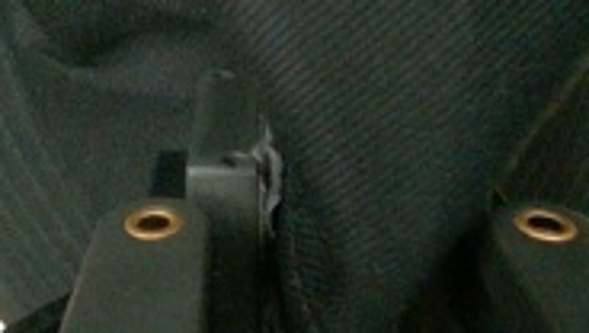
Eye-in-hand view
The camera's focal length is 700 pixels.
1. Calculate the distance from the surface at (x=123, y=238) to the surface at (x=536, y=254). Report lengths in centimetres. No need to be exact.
4 centimetres.
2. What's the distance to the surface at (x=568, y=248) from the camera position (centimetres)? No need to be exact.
7 centimetres.
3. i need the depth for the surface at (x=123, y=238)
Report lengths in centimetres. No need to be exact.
7 centimetres.
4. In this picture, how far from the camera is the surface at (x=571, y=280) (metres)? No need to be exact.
0.07 metres.
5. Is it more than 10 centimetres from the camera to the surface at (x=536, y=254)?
No.
